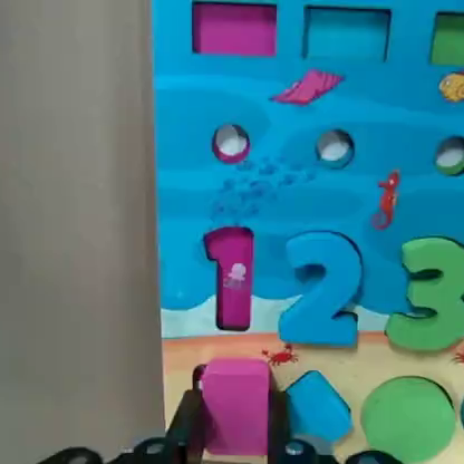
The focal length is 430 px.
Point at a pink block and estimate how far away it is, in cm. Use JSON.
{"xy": [234, 384], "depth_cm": 14.2}
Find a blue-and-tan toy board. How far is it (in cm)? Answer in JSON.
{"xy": [386, 173], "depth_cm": 13.3}
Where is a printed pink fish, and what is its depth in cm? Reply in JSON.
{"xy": [317, 83], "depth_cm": 12.5}
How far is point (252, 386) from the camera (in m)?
0.142
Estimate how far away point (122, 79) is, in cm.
13.4
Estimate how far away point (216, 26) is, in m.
0.124
